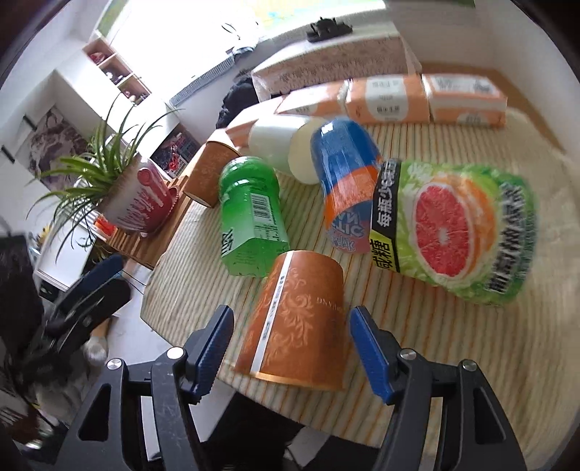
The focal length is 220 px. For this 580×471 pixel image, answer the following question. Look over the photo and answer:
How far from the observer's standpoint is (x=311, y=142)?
0.690 feet

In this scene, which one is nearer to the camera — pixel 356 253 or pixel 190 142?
pixel 356 253

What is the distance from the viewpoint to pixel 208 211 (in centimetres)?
32.7

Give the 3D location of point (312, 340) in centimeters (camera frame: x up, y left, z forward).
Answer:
(-4.7, -1.1, 11.3)

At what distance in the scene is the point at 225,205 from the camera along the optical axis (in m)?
0.21

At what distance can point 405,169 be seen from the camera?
111 mm

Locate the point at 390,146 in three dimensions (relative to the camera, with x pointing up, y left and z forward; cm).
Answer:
(12.6, -12.0, 23.0)

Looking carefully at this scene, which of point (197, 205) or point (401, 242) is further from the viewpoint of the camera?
point (197, 205)

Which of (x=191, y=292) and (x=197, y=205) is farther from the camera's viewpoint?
(x=197, y=205)

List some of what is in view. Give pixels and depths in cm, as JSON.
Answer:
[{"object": "orange cup", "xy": [295, 319], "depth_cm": 12.0}]

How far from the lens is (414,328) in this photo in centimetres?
13.9

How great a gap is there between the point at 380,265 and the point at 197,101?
2541 mm

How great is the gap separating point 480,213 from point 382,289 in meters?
0.10

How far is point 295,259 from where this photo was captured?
148 millimetres

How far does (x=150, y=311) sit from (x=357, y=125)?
360 millimetres

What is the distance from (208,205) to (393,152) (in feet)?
0.86

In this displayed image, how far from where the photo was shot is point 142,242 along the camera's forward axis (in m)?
0.47

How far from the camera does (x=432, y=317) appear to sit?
0.448ft
